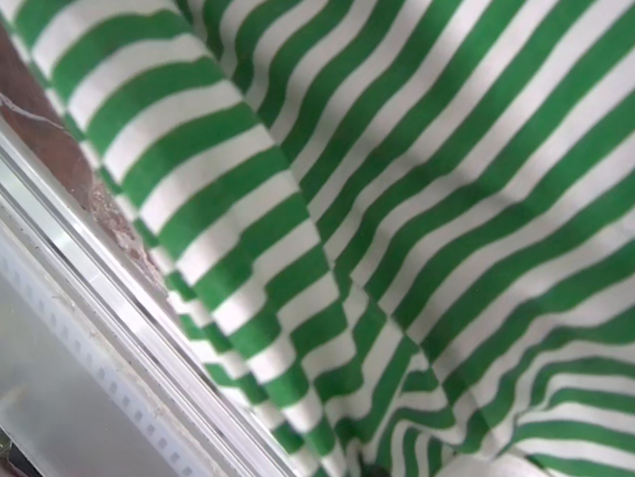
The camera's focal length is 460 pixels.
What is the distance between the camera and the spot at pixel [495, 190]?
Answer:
Somewhere near 0.092 m.
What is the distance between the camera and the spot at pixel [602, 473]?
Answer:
Somewhere near 0.109 m.
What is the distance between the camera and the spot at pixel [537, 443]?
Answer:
Somewhere near 0.118 m.
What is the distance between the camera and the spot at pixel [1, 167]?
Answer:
Somewhere near 0.242 m.
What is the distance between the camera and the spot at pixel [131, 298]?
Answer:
Somewhere near 0.229 m.
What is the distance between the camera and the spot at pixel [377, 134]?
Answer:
Somewhere near 0.102 m.
